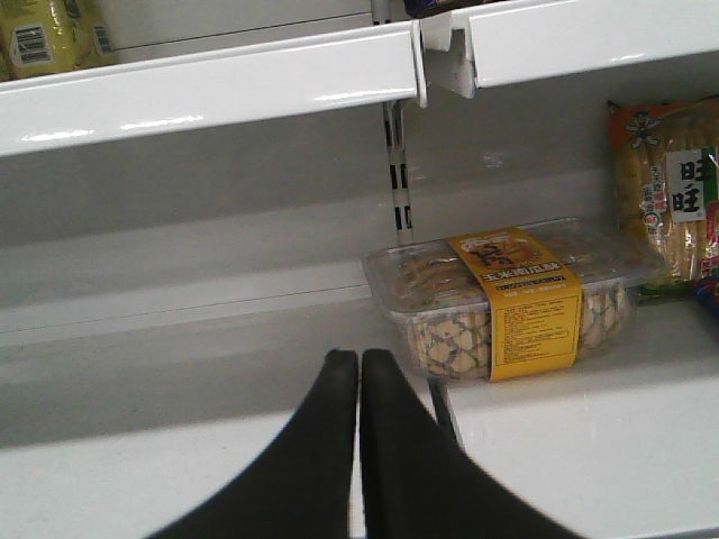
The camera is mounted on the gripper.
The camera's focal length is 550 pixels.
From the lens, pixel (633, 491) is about 35 cm away.
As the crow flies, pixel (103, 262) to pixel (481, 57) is 56 cm.
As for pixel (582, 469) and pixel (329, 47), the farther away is pixel (582, 469).
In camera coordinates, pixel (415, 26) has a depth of 23 cm.
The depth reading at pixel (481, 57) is 21 cm.
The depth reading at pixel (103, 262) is 65 cm.
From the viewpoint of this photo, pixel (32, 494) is 44 cm away.
